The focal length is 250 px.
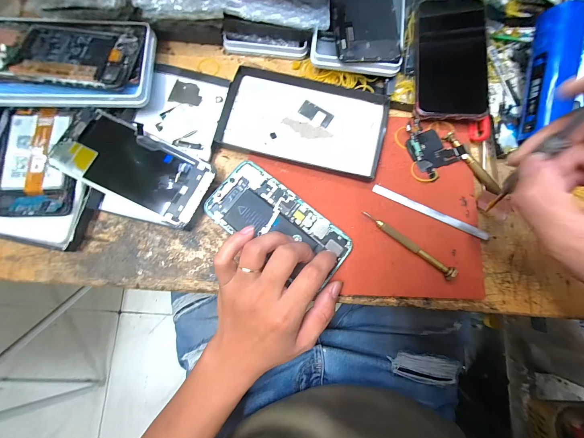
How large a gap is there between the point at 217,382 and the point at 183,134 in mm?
259

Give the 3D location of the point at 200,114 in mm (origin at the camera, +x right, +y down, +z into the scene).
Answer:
(-105, -120, 289)

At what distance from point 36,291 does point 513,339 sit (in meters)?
1.21

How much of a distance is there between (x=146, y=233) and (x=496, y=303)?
37.9 cm

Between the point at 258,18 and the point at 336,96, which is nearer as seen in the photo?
the point at 258,18

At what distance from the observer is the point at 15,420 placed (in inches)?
29.28

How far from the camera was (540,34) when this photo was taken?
0.26 meters

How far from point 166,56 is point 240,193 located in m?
0.19

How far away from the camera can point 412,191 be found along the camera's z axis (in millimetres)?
279

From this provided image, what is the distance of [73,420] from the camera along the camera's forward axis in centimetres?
81.8

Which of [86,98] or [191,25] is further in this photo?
[191,25]

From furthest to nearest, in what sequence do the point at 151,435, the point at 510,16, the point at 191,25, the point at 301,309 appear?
the point at 510,16 → the point at 191,25 → the point at 151,435 → the point at 301,309

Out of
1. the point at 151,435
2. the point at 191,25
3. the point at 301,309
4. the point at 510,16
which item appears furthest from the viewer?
the point at 510,16

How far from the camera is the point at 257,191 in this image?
0.27 metres

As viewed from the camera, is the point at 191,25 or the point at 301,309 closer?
the point at 301,309

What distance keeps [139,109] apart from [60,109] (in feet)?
0.23

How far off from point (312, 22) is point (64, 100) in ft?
0.86

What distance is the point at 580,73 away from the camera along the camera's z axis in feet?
0.87

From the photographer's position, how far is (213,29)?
28.5 cm

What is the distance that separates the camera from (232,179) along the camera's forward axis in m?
0.27

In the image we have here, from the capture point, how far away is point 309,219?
26.5 centimetres

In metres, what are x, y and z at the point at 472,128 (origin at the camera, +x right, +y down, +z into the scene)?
(0.207, -0.104, 0.288)

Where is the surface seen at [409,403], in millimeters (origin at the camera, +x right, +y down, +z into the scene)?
(159, 249, 339)
